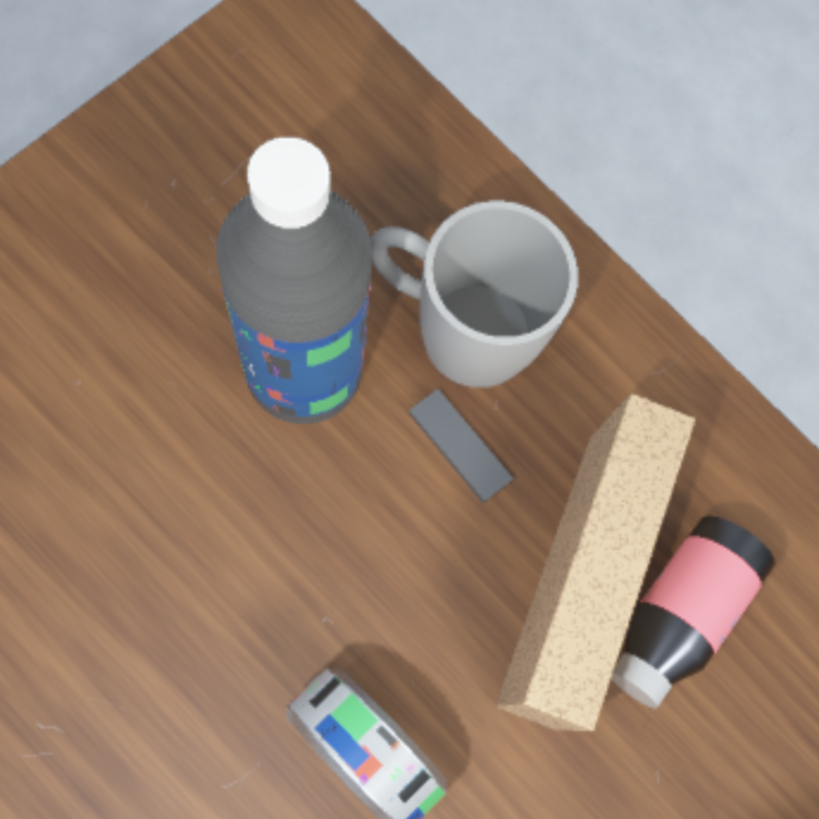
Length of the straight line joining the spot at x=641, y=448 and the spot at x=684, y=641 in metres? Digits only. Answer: 0.103
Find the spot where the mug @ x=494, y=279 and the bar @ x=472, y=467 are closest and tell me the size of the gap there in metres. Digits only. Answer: 0.010
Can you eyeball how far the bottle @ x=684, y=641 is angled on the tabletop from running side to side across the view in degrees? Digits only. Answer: 52
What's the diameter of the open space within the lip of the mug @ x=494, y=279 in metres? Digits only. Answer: 0.070
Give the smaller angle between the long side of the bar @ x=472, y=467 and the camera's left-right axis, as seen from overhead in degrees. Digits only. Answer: 51
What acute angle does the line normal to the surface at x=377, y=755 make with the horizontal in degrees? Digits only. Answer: 85
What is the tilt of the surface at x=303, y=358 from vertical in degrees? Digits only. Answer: 0
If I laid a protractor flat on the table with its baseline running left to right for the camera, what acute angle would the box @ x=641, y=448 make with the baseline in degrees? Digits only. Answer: 69
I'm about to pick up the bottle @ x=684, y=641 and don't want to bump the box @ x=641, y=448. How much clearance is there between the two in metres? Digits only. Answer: 0.013
